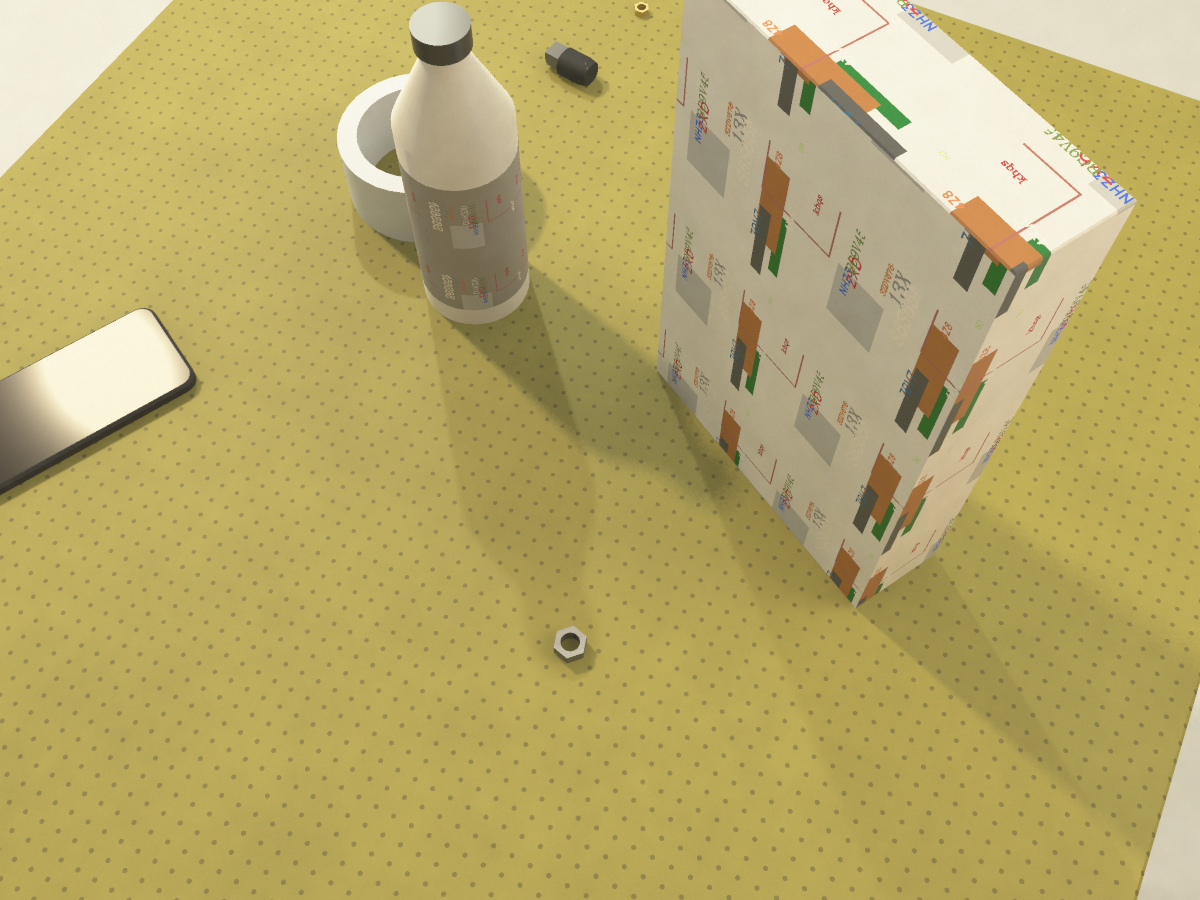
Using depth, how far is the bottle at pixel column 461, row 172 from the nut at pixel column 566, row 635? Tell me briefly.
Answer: I get 25.0 cm.
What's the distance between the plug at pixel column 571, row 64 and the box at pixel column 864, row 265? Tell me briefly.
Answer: Somewhere around 42.6 cm.
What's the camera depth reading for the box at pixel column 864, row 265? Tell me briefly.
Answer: 49.2 cm from the camera.
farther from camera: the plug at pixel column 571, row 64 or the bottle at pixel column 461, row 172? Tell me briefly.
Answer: The plug, I'd say.
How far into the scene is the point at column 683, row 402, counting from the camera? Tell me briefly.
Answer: 74.0 cm.
